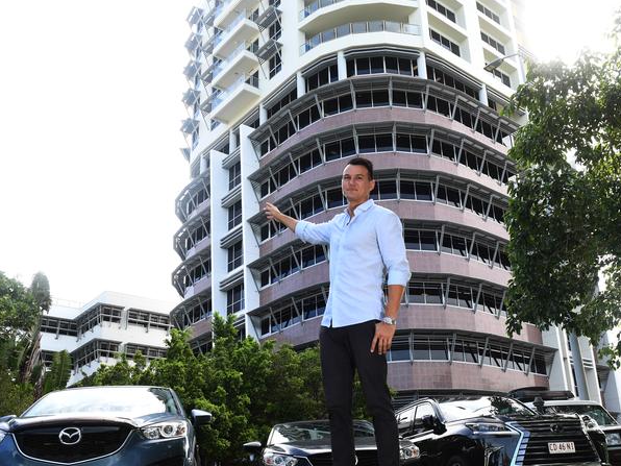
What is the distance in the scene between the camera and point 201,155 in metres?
52.7

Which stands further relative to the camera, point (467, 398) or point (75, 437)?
point (467, 398)

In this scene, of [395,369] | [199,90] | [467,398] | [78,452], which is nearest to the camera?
[78,452]

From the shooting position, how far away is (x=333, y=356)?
371 cm

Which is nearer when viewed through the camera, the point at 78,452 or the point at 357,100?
the point at 78,452

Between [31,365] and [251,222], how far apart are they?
1637 centimetres

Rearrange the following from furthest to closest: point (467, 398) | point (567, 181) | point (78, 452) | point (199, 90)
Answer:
point (199, 90) → point (567, 181) → point (467, 398) → point (78, 452)

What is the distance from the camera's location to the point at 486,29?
162ft

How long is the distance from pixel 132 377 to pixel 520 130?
63.0 feet

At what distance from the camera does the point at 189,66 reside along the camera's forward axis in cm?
5609

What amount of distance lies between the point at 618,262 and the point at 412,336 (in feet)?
72.5

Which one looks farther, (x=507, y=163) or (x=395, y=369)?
(x=507, y=163)

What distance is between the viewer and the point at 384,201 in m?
36.3

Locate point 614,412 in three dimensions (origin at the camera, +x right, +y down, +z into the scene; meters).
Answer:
(21.95, 12.96, 47.51)

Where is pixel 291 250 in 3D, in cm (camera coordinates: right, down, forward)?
(-115, 106, 3911)

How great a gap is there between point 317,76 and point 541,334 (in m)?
21.4

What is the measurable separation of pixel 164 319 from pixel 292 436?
59.7 m

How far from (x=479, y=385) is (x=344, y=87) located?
18703mm

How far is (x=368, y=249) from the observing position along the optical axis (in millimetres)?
3944

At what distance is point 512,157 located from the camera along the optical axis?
1397cm

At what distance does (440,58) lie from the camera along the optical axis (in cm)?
4229

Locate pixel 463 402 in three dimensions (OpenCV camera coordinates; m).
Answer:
(2.04, 2.27, 8.78)

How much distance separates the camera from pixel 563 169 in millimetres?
13087
